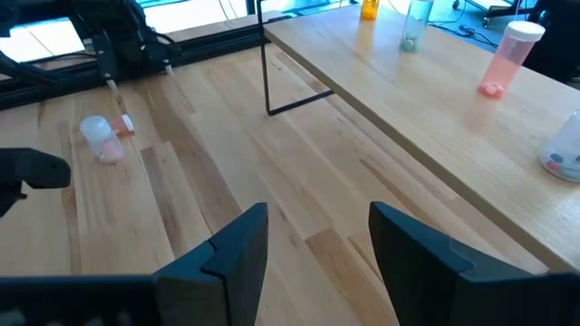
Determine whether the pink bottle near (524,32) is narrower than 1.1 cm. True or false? False.
